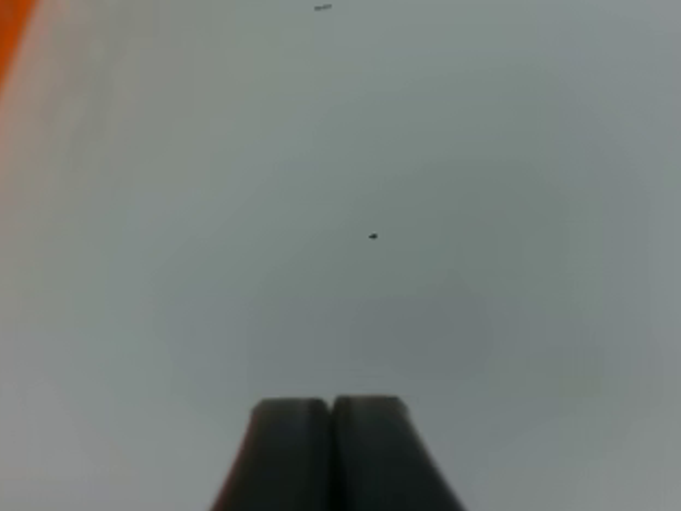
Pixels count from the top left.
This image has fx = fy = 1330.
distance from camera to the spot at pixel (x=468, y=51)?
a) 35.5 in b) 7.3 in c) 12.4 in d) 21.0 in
d
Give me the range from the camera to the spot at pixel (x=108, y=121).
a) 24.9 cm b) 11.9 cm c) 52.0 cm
c
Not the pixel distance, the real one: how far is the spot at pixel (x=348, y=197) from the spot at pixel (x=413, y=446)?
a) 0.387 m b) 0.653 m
a
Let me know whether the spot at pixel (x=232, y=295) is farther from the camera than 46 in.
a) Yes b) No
b
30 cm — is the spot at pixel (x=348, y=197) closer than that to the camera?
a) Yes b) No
b
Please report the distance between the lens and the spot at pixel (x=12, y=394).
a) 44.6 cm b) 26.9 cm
a
